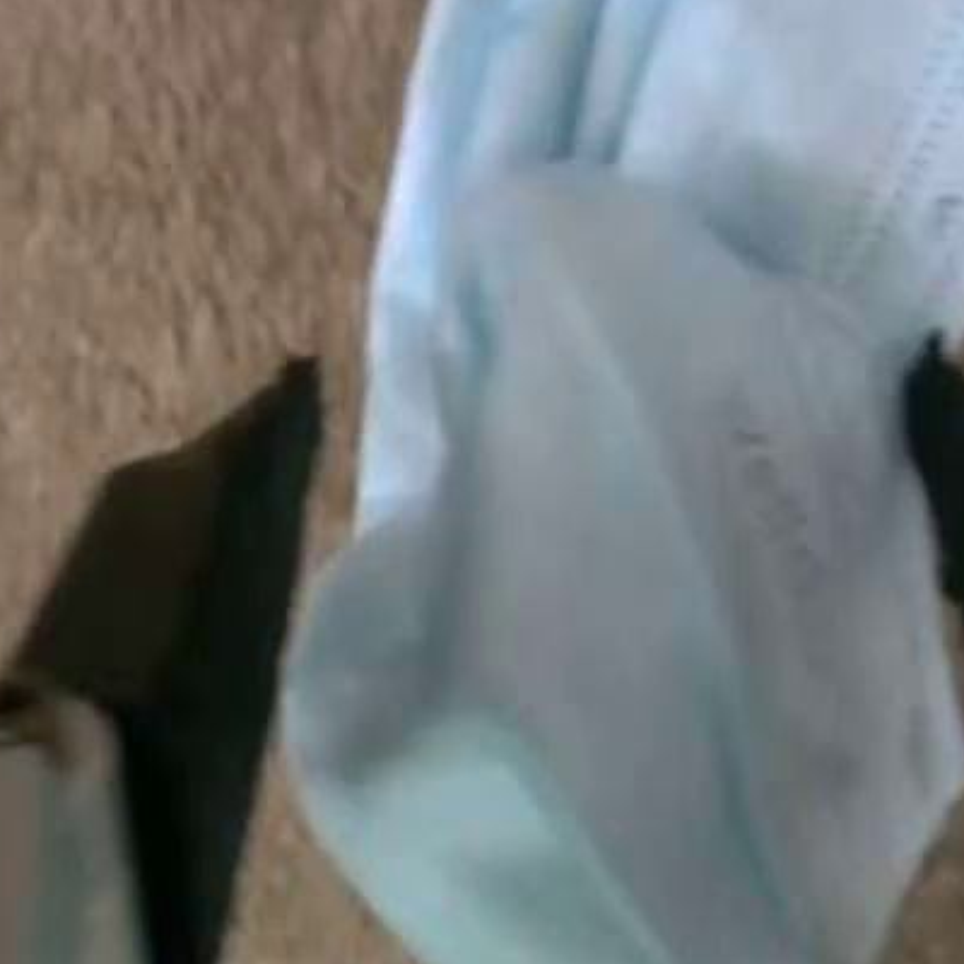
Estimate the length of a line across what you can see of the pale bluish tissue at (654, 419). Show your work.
True size ≈ 6.1 cm
Edge pixels: (366, 359), (915, 475)
Size in pixels = √((915 - 366)² + (475 - 359)²) = 561 px
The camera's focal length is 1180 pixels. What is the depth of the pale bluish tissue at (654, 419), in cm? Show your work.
Depth = focal length · true size / size in pixels = 1180 · 6.1 / 561 = 12.8 cm
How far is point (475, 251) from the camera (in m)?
0.122
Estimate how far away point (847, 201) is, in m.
0.121
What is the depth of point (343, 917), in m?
0.165
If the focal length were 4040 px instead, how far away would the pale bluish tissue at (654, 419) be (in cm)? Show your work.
Depth = focal length · true size / size in pixels = 4040 · 6.1 / 561 = 43.9 cm
